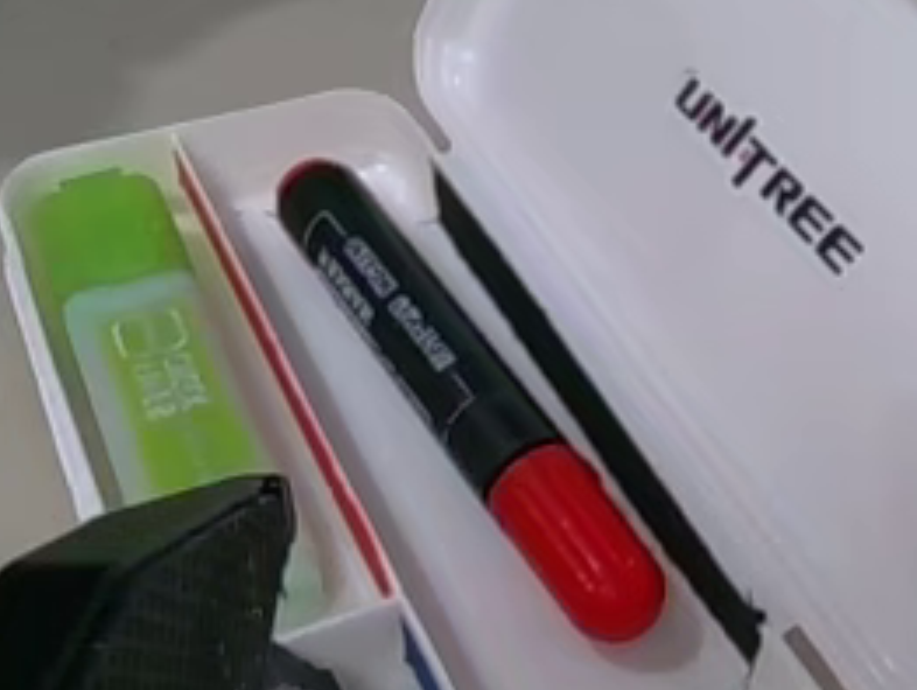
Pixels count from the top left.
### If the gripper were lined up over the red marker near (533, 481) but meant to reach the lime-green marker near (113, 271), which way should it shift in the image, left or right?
left

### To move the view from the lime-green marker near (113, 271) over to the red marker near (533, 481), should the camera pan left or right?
right

